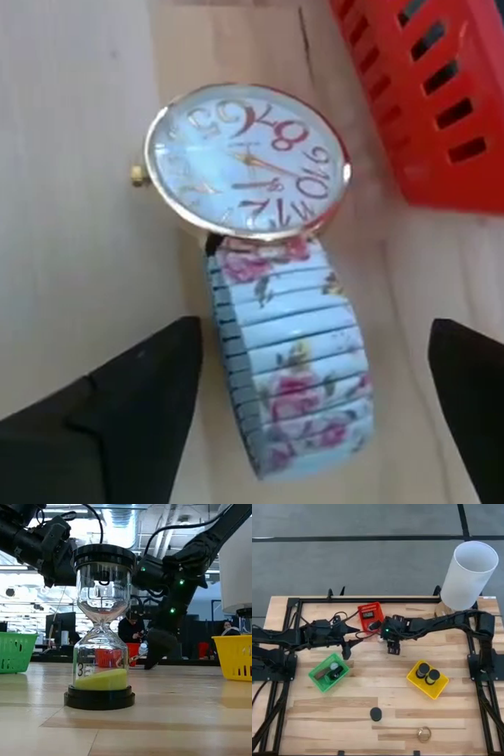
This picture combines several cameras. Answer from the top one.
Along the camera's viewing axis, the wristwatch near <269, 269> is 0.086 m out.
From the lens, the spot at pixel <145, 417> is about 0.074 m away.
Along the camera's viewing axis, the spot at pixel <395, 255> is 0.126 m out.
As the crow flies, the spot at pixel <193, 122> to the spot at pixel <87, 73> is 0.034 m.
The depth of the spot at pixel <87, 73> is 0.111 m.
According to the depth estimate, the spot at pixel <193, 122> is 0.096 m from the camera.
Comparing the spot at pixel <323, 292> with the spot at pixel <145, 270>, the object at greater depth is the spot at pixel <145, 270>.
